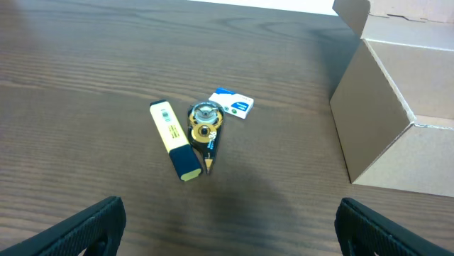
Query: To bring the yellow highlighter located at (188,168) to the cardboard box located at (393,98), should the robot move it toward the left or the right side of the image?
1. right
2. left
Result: 1
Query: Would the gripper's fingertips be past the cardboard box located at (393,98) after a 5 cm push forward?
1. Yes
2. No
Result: 2
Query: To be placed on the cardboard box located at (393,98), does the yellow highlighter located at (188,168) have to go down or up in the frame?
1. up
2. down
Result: 1
